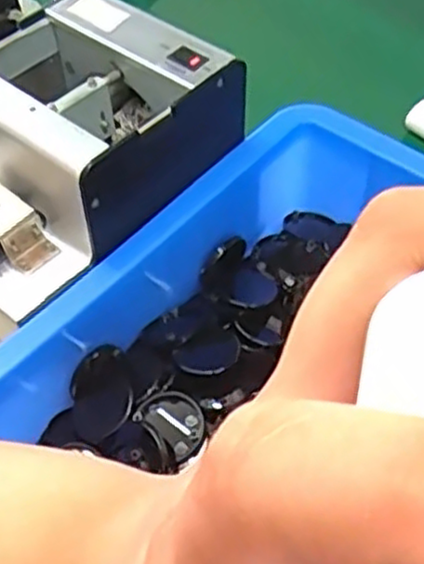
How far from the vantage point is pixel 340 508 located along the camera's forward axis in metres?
0.077

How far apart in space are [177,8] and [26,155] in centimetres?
45.2

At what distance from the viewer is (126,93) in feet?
1.539

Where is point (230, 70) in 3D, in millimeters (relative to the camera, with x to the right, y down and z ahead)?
(10, -117, 409)

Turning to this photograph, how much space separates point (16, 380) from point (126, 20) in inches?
8.51

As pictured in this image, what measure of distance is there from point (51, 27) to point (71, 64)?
2.9cm

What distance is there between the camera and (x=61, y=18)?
438 mm

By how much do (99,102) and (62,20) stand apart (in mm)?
57

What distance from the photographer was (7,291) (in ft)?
1.357

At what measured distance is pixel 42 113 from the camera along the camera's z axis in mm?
387

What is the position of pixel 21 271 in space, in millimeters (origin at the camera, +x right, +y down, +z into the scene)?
(-107, -6, 410)

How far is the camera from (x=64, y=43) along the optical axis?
1.497ft

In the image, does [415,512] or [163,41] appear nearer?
[415,512]

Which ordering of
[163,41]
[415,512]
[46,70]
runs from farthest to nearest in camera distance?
[46,70], [163,41], [415,512]

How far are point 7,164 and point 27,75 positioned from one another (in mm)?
67

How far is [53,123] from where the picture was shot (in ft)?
1.276

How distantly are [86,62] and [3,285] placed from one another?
15.9 centimetres

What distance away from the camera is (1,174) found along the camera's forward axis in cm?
43.4

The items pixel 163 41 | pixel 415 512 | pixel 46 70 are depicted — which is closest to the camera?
pixel 415 512

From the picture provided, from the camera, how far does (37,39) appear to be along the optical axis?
1.454 ft

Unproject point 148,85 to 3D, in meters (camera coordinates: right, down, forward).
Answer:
(-0.038, -0.117, 0.442)
